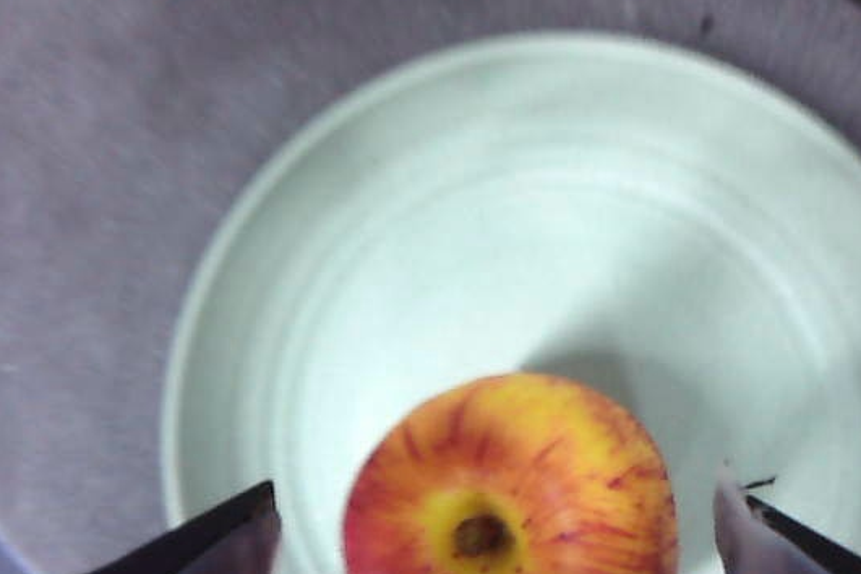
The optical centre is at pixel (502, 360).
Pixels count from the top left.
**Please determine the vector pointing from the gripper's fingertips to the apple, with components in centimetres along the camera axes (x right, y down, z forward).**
[0.2, 0.7, 0.5]

